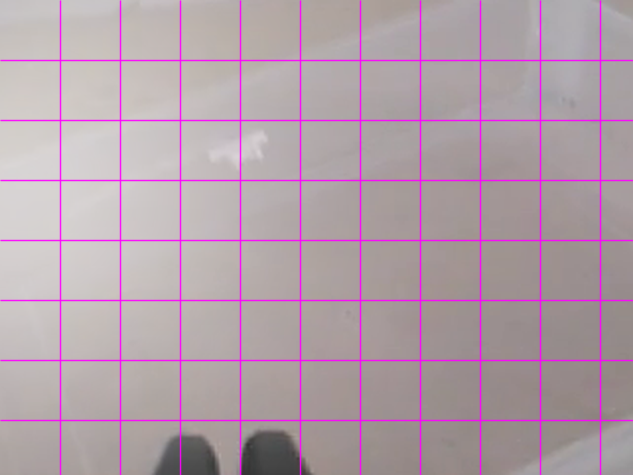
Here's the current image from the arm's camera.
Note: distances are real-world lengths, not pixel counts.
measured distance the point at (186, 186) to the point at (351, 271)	9.4 cm
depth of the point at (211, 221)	46.2 cm
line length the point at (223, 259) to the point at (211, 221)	3.2 cm
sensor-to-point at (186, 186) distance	45.7 cm
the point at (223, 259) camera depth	43.7 cm
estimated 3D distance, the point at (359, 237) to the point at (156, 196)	9.8 cm
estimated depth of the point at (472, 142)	48.8 cm
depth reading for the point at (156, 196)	45.3 cm
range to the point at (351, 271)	41.9 cm
